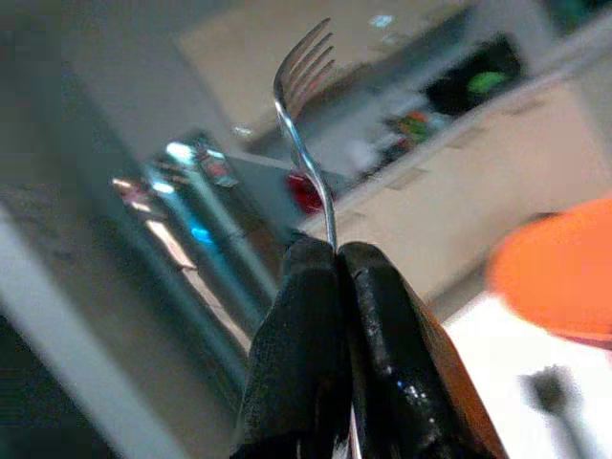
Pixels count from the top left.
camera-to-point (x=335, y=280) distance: 0.075 m
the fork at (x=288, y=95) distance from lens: 0.129 m
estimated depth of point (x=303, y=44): 0.152 m
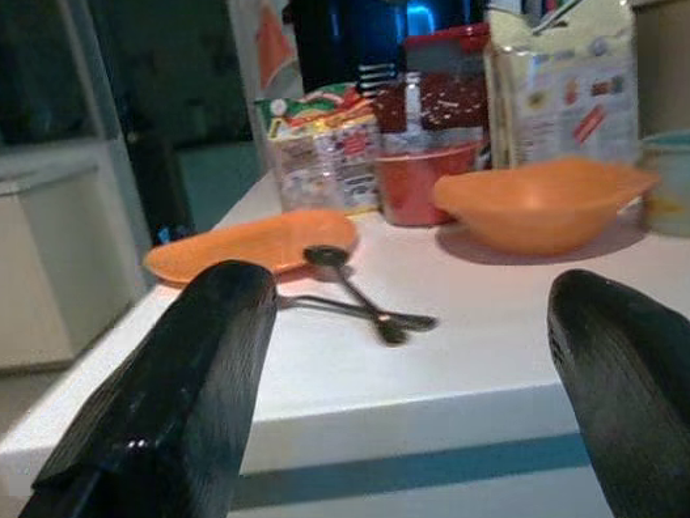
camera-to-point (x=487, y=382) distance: 0.297 m
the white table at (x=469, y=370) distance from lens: 0.311 m
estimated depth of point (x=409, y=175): 0.586 m
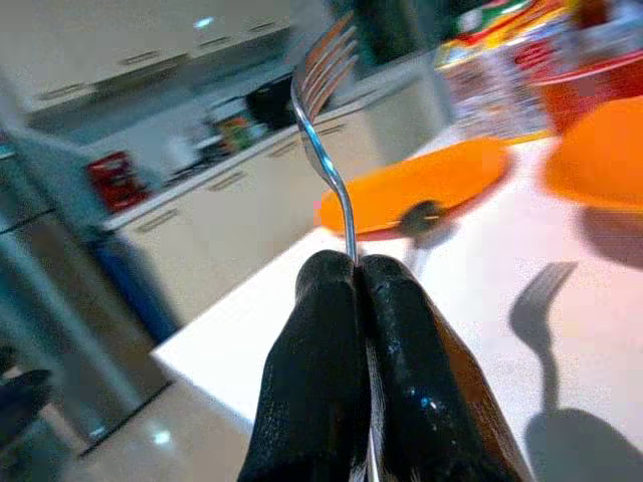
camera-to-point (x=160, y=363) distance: 0.368 m
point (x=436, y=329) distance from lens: 0.068 m
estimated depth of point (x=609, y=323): 0.189 m
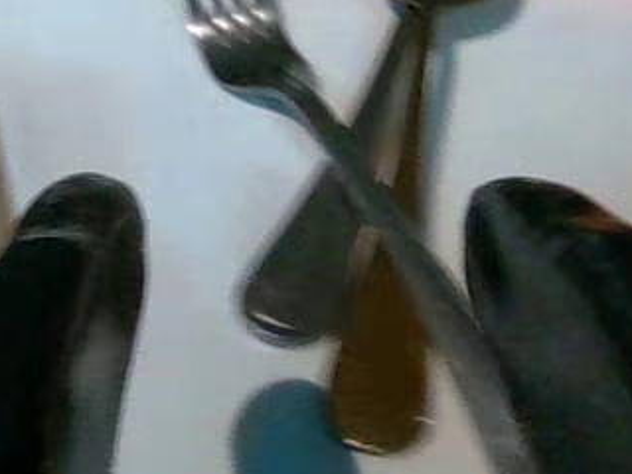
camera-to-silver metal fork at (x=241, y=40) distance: 0.209 m
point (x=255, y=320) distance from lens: 0.150 m
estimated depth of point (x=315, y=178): 0.177 m
